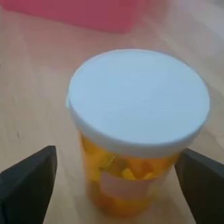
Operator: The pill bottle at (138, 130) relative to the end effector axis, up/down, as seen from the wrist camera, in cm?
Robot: 3.2 up
